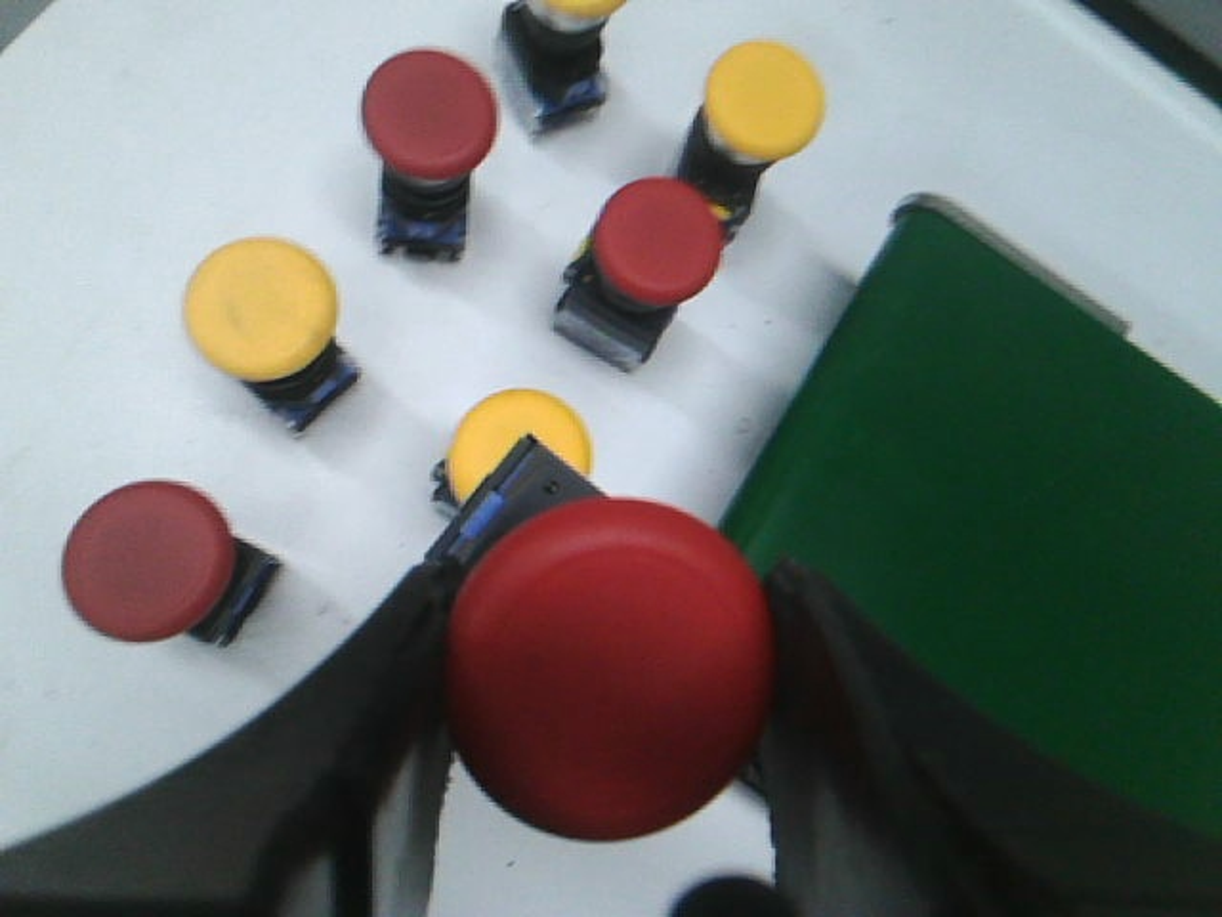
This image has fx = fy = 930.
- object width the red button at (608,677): 1.5 inches.
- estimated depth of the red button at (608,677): 4.3 inches.
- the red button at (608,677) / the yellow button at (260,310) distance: 6.8 inches.
